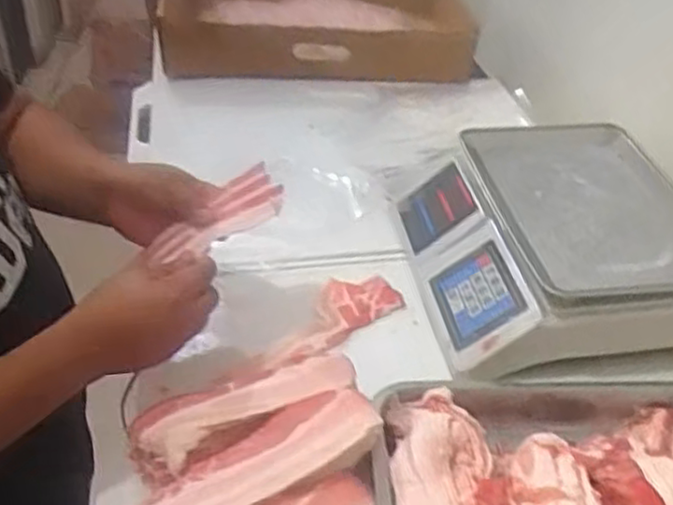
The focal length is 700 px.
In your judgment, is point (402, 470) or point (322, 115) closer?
point (402, 470)

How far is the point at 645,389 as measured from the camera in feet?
2.321

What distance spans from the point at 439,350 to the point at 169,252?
315 millimetres

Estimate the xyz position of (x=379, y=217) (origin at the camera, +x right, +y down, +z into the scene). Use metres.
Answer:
(0.058, -0.048, 0.954)

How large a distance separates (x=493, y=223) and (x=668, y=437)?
0.292 metres

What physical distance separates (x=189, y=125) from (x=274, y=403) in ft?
2.812

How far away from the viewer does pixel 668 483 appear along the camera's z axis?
575 mm

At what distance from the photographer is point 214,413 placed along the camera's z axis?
619 mm

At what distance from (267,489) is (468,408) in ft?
0.745

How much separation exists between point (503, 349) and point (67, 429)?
0.428 m

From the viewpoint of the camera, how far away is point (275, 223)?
938 millimetres

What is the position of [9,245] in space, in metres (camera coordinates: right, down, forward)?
(-0.327, -0.007, 0.714)

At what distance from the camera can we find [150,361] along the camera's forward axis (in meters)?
0.638

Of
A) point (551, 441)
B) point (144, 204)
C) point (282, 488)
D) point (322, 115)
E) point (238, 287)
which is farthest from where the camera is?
point (322, 115)

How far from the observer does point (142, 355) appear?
2.072 feet

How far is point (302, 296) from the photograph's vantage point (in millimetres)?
835

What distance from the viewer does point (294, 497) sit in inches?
22.28

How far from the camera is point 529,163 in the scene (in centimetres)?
93.1

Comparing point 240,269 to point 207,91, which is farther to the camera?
point 207,91

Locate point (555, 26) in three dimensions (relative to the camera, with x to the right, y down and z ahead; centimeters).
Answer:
(47.2, -48.6, 149.8)

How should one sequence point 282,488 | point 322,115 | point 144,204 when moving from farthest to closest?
point 322,115
point 144,204
point 282,488

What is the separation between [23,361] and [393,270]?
0.456 meters

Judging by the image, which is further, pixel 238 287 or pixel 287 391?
pixel 238 287
